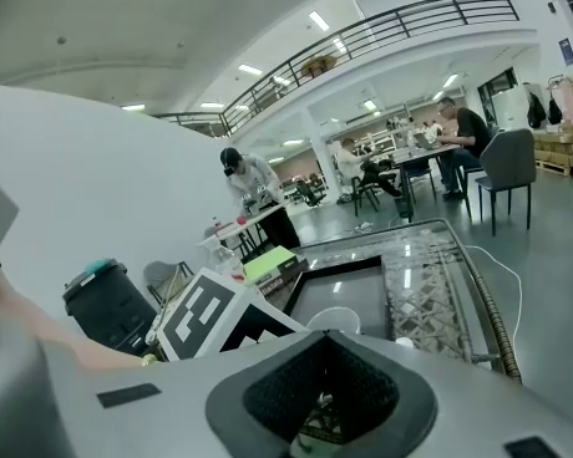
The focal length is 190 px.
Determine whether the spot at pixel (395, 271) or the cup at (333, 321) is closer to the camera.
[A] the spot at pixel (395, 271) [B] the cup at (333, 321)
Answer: B
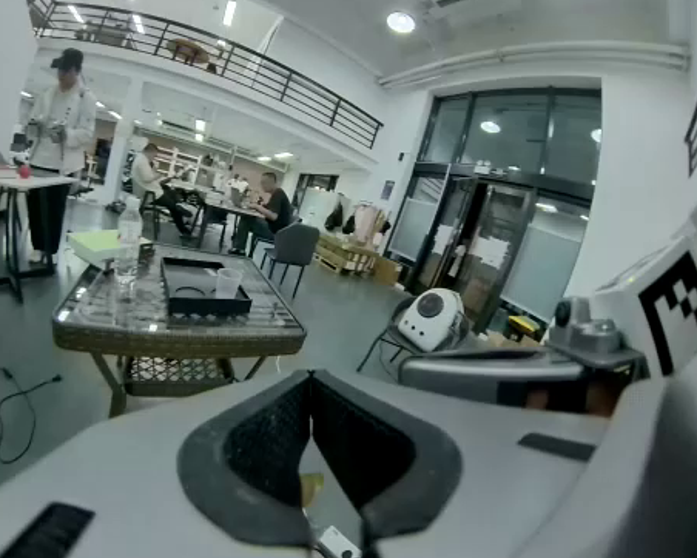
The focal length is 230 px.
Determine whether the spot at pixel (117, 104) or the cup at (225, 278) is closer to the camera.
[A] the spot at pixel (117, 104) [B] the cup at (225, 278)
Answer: B
